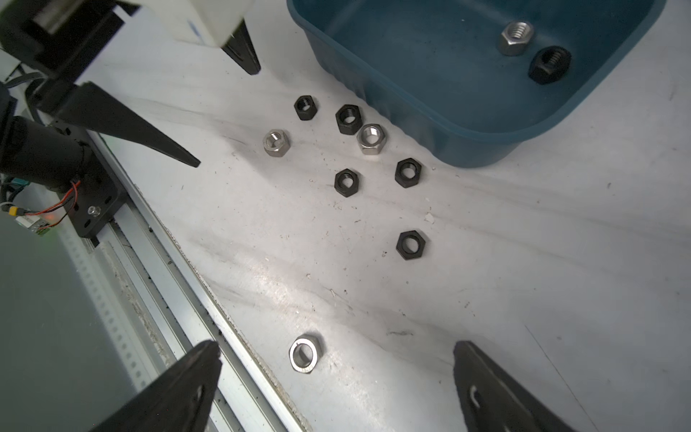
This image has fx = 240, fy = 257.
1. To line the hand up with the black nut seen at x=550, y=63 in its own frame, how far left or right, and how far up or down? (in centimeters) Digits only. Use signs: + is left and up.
[-17.7, 10.4]
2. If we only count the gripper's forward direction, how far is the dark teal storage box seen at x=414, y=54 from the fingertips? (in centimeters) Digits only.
22.6
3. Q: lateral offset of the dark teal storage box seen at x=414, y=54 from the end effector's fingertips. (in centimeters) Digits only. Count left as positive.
-7.6
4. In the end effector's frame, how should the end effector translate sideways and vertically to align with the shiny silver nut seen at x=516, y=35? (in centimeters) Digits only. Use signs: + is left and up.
[-16.2, 12.7]
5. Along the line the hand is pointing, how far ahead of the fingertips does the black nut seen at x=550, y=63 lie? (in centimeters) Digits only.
17.3
